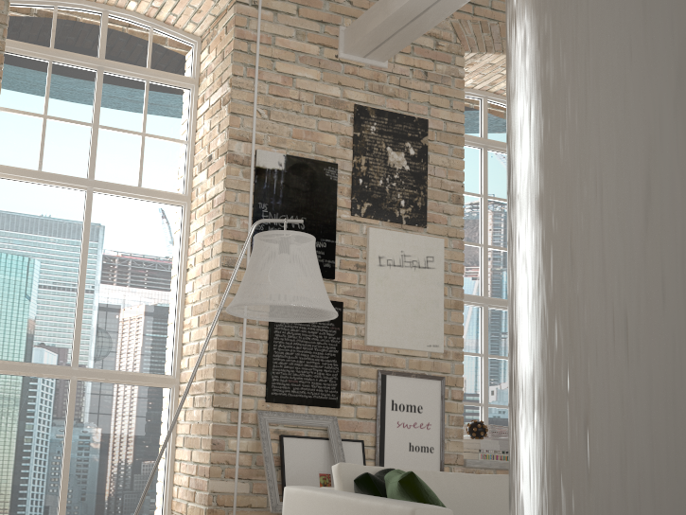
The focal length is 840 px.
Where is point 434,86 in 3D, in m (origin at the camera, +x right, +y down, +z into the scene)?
(0.63, -1.20, 6.21)

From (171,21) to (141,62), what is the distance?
36 centimetres

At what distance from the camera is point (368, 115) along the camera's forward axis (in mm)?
5881

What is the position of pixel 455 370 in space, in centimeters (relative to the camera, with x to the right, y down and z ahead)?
(74, 76, 587)

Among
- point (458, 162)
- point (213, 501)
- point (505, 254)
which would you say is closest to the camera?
point (213, 501)

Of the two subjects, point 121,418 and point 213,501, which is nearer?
point 213,501

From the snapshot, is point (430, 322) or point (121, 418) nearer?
point (121, 418)

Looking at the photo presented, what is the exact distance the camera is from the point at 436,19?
5443mm

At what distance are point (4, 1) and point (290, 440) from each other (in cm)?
314

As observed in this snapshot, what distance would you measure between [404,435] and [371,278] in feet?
3.39

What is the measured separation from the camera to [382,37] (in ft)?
18.6

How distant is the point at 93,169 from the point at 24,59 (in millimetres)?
880

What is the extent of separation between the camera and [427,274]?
5.86 m

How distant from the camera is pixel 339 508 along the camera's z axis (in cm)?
351

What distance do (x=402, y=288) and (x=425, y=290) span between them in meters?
0.18

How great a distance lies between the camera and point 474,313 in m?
6.91

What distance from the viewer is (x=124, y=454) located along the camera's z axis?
5.32 metres

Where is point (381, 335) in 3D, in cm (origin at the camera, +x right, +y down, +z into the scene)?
(25, 51, 560)

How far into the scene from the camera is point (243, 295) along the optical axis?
3279 millimetres

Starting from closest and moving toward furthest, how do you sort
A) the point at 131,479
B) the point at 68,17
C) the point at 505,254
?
the point at 131,479, the point at 68,17, the point at 505,254

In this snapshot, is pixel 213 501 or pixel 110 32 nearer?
pixel 213 501

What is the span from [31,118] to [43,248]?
2.91 feet

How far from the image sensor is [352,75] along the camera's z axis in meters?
5.89
